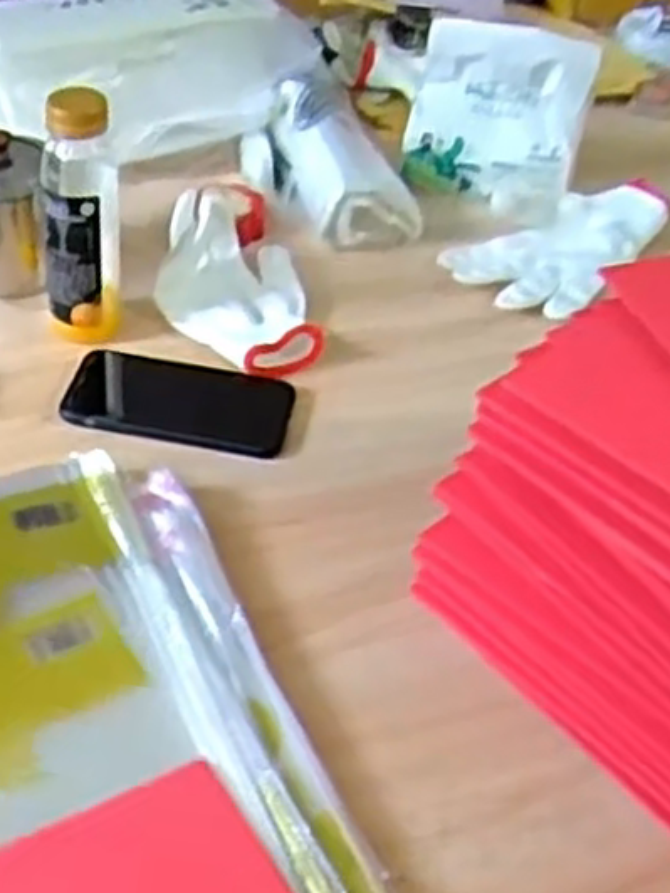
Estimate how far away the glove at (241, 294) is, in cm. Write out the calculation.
Opposite edges: (174, 205), (317, 359)
Real size: about 15.9 cm
Size in pixels = sqrt((317 - 174)^2 + (359 - 205)^2) = 210 px
Focal length: about 1200 px
Depth = focal length * real size / size in pixels = 1200 * 15.9 / 210 = 90.9 cm
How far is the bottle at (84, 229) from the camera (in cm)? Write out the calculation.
Opposite edges: (79, 85), (79, 343)
Real size: about 17.6 cm
Size in pixels = 343 - 85 = 258 px
Depth = focal length * real size / size in pixels = 1200 * 17.6 / 258 = 81.9 cm
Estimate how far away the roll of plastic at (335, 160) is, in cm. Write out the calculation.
Opposite edges: (282, 82), (393, 245)
Real size: about 16.5 cm
Size in pixels = sqrt((393 - 282)^2 + (245 - 82)^2) = 197 px
Depth = focal length * real size / size in pixels = 1200 * 16.5 / 197 = 100.5 cm
